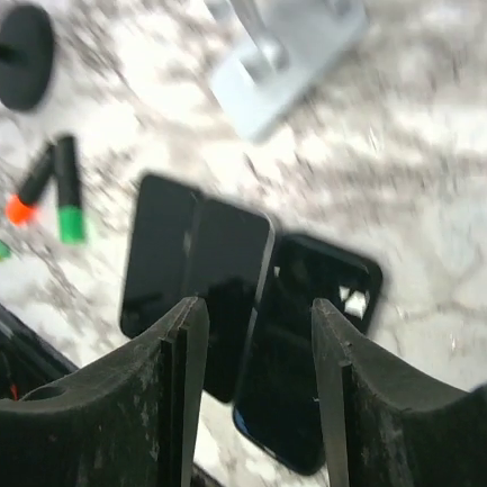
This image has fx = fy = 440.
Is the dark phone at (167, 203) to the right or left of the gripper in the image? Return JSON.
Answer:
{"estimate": "left"}
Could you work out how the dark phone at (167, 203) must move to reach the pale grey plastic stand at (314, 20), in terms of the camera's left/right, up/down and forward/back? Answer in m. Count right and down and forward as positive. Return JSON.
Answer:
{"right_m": 0.109, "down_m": -0.106, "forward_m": -0.070}
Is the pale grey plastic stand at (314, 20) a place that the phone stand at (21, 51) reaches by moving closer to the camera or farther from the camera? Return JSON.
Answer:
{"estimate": "closer"}
